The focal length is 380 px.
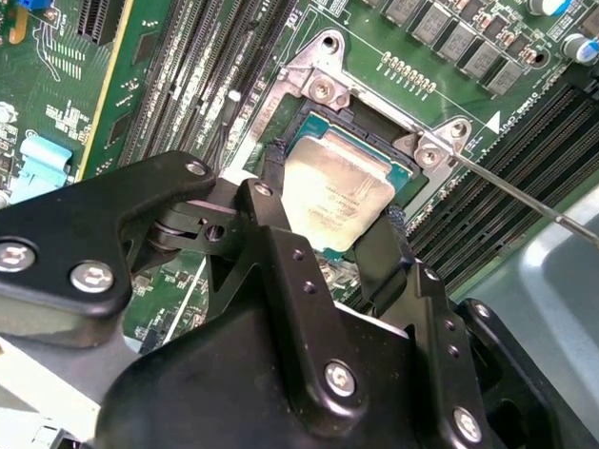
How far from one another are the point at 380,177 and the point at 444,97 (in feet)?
0.115

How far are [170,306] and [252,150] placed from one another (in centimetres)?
10.4

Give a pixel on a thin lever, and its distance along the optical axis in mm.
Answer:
(529, 202), 103 mm

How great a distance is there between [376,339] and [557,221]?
56mm

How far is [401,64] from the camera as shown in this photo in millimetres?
125

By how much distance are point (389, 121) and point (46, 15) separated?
0.394 feet

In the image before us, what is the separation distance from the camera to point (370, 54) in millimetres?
124

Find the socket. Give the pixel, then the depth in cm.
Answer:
(344, 118), 13.5 cm

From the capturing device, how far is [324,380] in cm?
6.0

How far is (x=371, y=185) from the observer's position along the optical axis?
0.460ft

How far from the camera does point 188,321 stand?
205 mm

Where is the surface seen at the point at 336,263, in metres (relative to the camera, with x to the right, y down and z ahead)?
(0.017, 0.017, 0.171)

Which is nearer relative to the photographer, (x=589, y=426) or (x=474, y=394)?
(x=474, y=394)

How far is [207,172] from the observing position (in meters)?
0.105

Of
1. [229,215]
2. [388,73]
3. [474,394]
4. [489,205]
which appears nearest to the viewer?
[474,394]

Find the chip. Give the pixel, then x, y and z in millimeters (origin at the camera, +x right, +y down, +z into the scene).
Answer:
[338, 192], at (15, -12, 143)

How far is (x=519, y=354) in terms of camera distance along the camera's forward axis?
10.2 centimetres

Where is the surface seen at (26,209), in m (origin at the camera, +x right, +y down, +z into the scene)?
(-0.049, -0.003, 0.067)

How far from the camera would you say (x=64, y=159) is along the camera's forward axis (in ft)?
0.481

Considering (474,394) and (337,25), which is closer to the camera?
(474,394)
